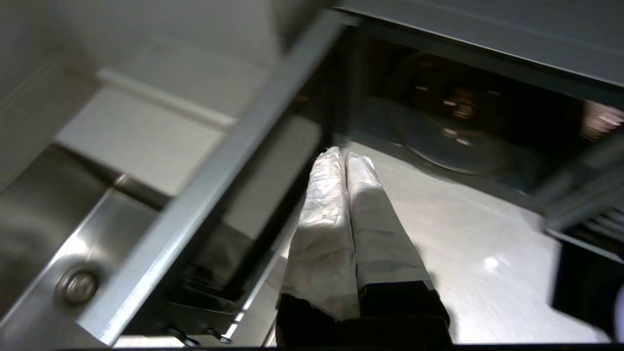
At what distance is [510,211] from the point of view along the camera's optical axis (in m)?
0.53

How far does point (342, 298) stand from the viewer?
7.6 centimetres

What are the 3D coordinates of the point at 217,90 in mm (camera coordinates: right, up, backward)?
(-170, 156, -562)

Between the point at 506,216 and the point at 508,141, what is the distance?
0.12 meters

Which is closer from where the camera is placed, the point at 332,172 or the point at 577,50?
the point at 332,172

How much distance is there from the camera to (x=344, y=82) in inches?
17.25

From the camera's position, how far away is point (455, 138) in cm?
53.6

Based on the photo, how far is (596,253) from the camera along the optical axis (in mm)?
493

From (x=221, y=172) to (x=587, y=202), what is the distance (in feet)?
1.52

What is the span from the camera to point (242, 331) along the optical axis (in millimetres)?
481

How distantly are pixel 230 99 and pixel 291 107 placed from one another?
11.22 inches

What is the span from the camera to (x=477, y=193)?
1.816ft

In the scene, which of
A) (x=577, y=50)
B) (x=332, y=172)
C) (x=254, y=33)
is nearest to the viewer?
(x=332, y=172)

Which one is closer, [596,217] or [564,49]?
[564,49]

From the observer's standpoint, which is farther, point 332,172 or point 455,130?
point 455,130

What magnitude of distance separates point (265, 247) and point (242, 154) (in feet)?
0.77

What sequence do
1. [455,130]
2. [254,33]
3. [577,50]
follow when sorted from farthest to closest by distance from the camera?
[455,130] > [254,33] > [577,50]

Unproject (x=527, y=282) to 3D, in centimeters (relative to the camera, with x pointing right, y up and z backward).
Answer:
(33.1, -16.0, -49.0)

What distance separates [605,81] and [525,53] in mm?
71

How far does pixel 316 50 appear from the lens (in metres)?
0.34

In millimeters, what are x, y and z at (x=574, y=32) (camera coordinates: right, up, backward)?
(268, 150, -328)

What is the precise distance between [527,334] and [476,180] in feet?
0.78

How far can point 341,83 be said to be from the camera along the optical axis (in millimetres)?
439
